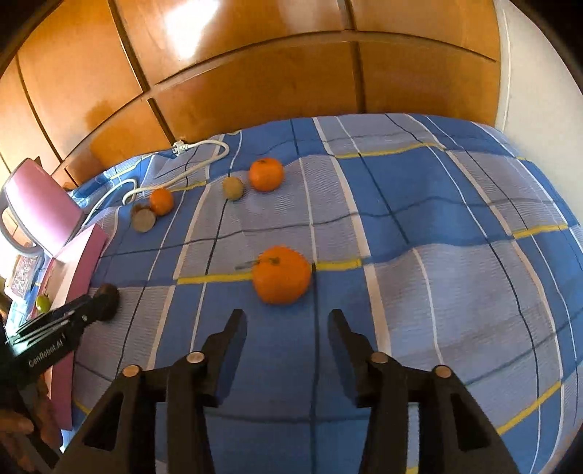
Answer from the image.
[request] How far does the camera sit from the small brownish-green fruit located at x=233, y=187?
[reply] From where the picture was taken, the small brownish-green fruit located at x=233, y=187 is about 23.4 cm away.
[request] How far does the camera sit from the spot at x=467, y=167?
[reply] From where the picture was taken, the spot at x=467, y=167 is about 19.9 cm away.
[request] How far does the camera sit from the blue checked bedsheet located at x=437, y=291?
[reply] From where the picture was taken, the blue checked bedsheet located at x=437, y=291 is about 12.4 cm away.
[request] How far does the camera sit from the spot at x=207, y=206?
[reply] From where the picture was taken, the spot at x=207, y=206 is about 24.9 cm away.
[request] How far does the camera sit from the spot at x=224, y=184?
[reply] From where the picture was taken, the spot at x=224, y=184 is about 23.7 cm away.
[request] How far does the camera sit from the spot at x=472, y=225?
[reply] From where the picture was taken, the spot at x=472, y=225 is about 15.5 cm away.
